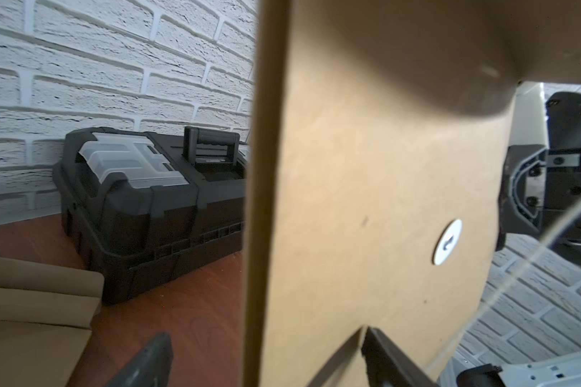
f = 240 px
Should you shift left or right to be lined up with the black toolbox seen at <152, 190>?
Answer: Left, no doubt.
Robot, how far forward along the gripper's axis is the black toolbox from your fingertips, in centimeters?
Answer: Around 21.4 cm forward.
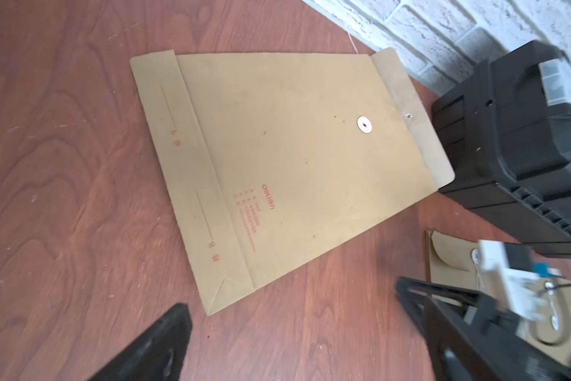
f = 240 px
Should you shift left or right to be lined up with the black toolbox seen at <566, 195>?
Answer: Right, no doubt.
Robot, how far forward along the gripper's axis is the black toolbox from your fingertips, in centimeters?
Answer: Around 21.4 cm forward.
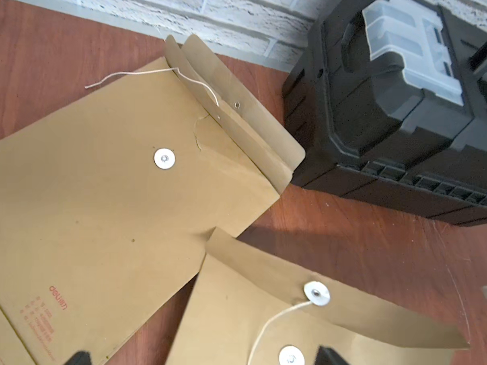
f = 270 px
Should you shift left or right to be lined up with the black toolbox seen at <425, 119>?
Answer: Right, no doubt.
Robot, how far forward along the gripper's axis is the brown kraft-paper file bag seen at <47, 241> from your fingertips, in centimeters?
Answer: Around 17.4 cm forward.
